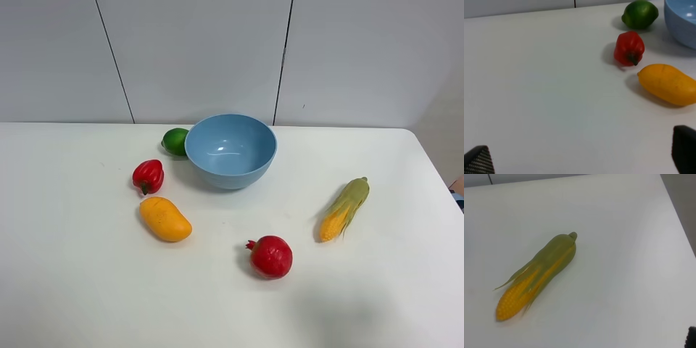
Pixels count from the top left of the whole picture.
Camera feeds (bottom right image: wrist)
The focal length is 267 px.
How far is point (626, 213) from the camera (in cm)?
54.4
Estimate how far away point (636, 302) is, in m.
0.414
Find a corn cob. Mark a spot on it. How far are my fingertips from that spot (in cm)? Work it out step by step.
Where the fingertips would meet: at (575, 346), depth ≈ 12.0 cm
Corn cob: at (534, 277), depth ≈ 41.0 cm
Forward = object depth − fingertip depth = 41.0 − 12.0 = 29.0 cm
Right of the fingertips ≈ -5.8 cm
Down from the fingertips ≈ -3.4 cm
Total distance = √(forward² + right² + down²) = √(29.0² + (-5.8)² + (-3.4)²) = 29.8 cm
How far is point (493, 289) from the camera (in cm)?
45.3
